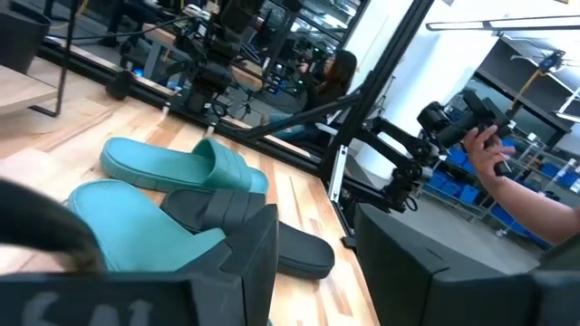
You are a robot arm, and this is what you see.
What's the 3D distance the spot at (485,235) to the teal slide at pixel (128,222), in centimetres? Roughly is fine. 515
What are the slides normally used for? They are worn on the feet as casual footwear.
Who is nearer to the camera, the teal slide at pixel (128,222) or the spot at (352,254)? teal slide at pixel (128,222)
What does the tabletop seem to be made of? Wood
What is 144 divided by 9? It is 16.
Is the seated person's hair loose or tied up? The seated person's hair looks loose.
